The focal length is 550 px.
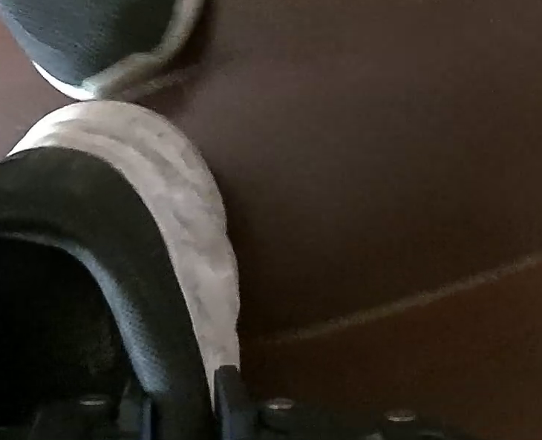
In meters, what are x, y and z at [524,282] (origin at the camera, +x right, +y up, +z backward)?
(0.107, -0.024, -0.216)

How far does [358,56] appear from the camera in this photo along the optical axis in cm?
23.3

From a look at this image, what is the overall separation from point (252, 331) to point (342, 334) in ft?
0.12

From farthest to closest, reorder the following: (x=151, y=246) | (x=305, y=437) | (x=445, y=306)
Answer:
(x=445, y=306), (x=151, y=246), (x=305, y=437)

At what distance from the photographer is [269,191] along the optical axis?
0.23 m

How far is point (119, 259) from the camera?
0.12 meters

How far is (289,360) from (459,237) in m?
0.09

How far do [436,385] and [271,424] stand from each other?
0.456 ft

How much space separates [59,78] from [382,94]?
14.0 centimetres

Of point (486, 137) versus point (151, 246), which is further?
point (486, 137)

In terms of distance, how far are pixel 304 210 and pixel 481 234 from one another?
7.5cm

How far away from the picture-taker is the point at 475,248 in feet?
0.72

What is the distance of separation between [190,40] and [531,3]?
16.1cm

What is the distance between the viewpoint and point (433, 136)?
0.23m

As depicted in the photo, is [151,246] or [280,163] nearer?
[151,246]

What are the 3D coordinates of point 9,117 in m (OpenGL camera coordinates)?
(-0.124, 0.051, -0.245)

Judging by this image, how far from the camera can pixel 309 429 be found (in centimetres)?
9.1

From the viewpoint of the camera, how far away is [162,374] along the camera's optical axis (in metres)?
0.11

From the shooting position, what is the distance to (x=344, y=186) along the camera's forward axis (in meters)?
0.23

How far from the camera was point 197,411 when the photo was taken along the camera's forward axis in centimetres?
11.5

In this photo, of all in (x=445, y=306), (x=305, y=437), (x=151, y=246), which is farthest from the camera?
(x=445, y=306)

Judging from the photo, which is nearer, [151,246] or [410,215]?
[151,246]

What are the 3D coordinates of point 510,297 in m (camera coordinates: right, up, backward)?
(0.100, -0.030, -0.216)
